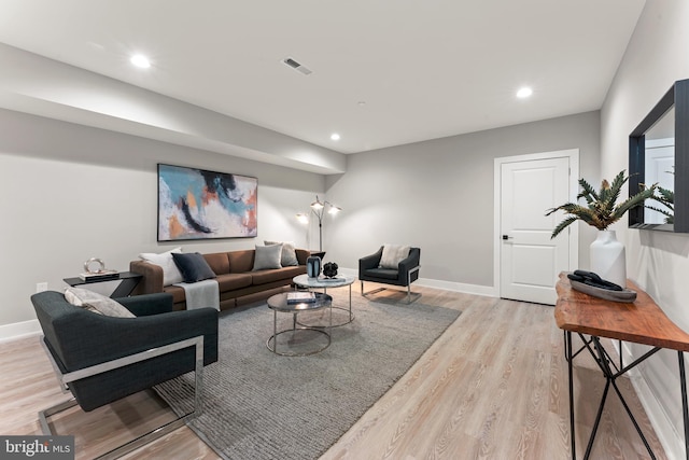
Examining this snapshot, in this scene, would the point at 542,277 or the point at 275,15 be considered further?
the point at 542,277

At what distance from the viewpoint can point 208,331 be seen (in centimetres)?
186

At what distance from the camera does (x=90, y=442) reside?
5.14 ft

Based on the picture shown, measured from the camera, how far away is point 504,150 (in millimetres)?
4453

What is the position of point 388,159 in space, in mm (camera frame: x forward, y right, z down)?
(5699, 863, -1385)

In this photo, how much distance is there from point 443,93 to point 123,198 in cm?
407

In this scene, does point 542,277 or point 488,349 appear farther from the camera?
point 542,277

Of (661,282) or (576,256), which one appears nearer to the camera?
(661,282)

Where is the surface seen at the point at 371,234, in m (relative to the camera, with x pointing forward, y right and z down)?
(5.94, 0.57, 0.09)

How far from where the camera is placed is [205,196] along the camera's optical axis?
14.2ft

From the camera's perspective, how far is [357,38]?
7.60 ft

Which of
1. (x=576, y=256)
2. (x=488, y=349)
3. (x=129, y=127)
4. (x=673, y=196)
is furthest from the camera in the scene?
(x=576, y=256)

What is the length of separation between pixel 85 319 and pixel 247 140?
11.0ft

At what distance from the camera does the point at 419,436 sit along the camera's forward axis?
1634 millimetres

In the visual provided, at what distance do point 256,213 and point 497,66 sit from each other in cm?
401

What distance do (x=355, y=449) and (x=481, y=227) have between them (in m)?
3.97

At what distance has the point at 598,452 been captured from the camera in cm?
150

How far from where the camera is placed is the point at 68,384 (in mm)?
1397

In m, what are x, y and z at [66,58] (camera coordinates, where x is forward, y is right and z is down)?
(2.60, -2.52, -1.55)

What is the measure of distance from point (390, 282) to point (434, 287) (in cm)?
128

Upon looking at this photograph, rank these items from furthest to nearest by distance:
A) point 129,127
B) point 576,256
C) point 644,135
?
point 576,256 > point 129,127 > point 644,135

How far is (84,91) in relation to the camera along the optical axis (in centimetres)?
280

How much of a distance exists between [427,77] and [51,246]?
4.37m
